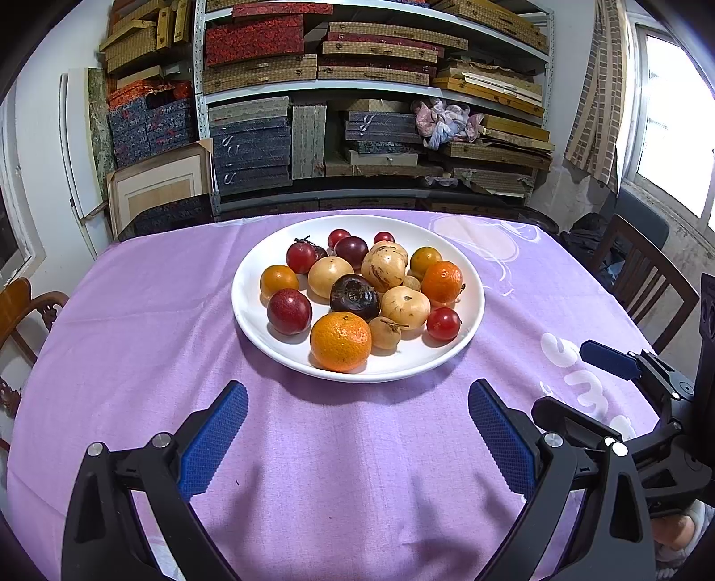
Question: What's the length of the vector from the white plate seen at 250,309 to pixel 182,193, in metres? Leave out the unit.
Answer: 1.216

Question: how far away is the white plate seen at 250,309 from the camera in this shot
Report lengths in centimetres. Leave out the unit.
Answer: 24.8

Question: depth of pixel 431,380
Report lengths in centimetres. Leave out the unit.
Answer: 22.8

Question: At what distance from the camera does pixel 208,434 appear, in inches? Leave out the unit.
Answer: 2.8

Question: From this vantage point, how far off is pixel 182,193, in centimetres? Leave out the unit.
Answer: 104.6

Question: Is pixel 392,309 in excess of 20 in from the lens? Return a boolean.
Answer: False

